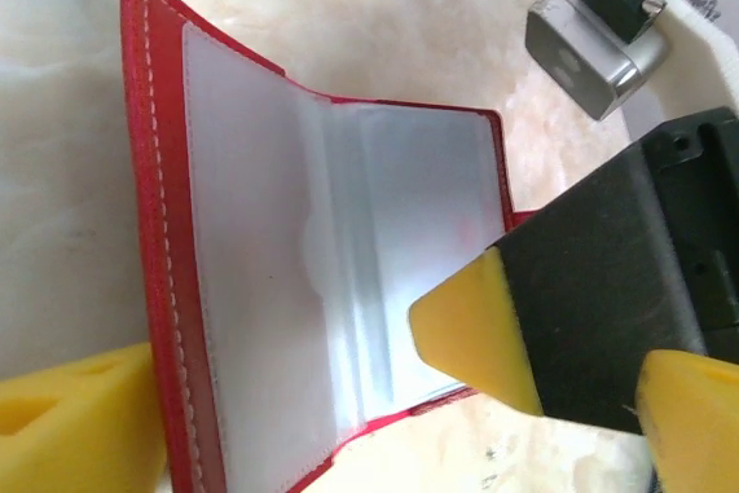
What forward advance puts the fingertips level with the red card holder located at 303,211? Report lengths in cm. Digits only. 5.3
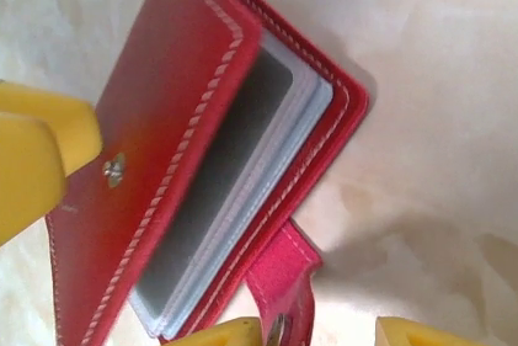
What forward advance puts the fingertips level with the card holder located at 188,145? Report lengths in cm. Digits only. 2.0
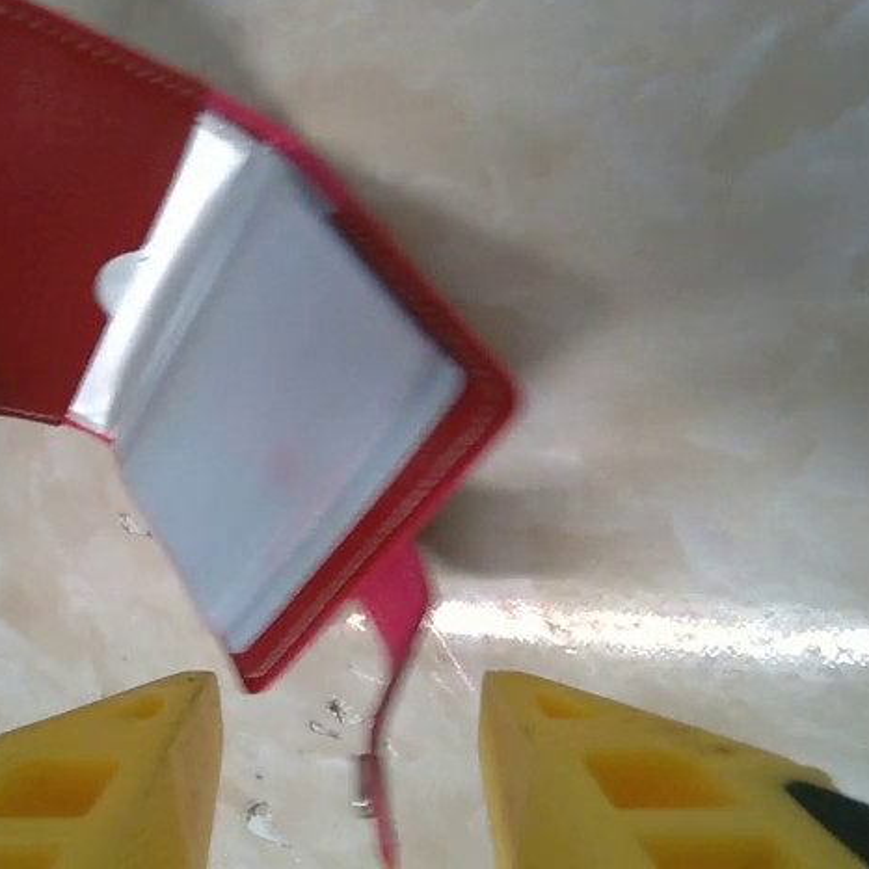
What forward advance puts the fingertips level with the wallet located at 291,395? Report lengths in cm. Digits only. 7.3
